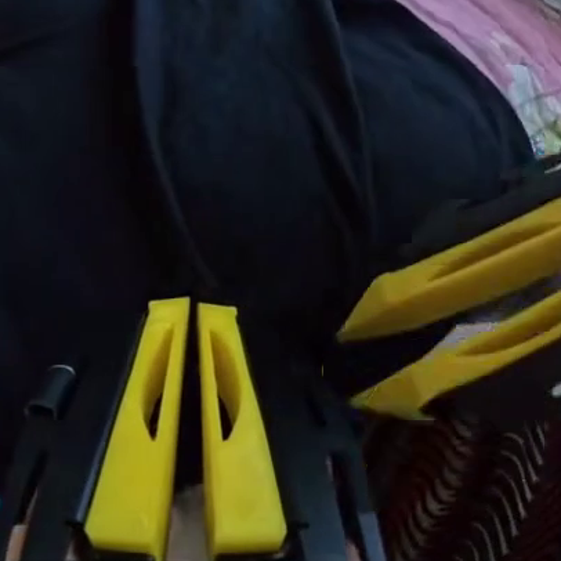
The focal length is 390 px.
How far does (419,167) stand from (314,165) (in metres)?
0.09

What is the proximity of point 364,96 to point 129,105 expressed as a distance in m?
0.17

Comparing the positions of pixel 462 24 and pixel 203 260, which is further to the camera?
pixel 462 24

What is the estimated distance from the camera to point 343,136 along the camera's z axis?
0.839 feet

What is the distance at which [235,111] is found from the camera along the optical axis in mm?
240

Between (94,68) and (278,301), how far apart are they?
8.05 inches

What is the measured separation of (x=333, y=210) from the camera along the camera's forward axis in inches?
9.64

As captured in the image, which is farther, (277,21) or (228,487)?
(277,21)

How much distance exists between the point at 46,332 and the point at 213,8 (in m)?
0.26

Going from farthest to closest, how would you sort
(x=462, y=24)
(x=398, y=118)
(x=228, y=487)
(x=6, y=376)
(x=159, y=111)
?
(x=462, y=24) → (x=398, y=118) → (x=159, y=111) → (x=6, y=376) → (x=228, y=487)

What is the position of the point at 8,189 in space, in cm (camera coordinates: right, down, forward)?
(-15.9, -5.7, 19.1)

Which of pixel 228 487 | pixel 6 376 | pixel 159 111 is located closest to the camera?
pixel 228 487

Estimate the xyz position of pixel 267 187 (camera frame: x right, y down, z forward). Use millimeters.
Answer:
(-7, -56, 233)

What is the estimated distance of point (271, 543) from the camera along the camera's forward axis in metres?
0.06

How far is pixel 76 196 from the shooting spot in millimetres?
202

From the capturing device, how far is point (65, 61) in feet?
0.73

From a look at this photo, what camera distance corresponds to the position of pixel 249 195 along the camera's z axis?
229mm

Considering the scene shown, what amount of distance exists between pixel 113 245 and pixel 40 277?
45 millimetres

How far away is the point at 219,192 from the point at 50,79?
0.15 m

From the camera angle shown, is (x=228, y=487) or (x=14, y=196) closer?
(x=228, y=487)

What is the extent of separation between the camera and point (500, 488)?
279mm

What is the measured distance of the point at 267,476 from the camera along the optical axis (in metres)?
0.07

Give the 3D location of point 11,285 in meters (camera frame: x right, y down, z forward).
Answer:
(-0.147, 0.001, 0.180)
